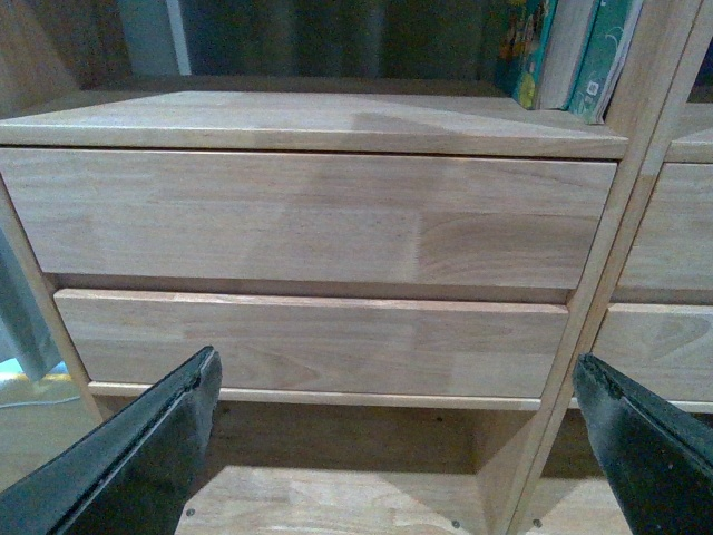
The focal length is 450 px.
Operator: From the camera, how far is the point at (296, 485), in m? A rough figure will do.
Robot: 0.79
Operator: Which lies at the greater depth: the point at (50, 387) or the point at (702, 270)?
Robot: point at (50, 387)
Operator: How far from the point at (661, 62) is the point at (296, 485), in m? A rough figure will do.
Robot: 0.78
